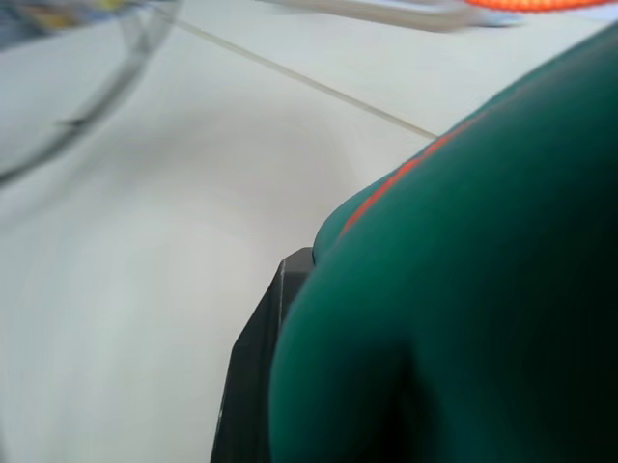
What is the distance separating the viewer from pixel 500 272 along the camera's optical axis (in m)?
0.07

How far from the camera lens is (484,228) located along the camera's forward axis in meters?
0.07

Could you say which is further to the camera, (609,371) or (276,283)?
(276,283)

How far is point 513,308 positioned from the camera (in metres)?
0.06

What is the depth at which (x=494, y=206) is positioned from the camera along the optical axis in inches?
2.63

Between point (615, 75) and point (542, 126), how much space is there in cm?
1.2

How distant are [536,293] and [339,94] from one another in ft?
0.99

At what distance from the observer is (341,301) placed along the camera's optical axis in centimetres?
6.4

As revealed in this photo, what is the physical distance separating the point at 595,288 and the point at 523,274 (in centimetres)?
1.1

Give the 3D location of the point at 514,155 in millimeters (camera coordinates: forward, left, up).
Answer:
(65, -36, 13)

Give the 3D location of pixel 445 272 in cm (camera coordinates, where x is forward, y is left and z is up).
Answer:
(6.4, -2.4, -0.7)

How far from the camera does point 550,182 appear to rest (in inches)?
2.50

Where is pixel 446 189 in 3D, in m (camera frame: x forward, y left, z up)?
(0.068, -0.026, 0.007)

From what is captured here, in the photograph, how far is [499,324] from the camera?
0.06 m

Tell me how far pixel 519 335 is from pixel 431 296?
0.048 ft

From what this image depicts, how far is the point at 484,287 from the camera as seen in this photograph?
64mm

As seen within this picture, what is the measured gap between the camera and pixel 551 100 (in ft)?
0.21

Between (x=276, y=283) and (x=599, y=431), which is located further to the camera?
(x=276, y=283)

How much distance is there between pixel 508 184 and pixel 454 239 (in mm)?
14

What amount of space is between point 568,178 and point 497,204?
0.01 meters
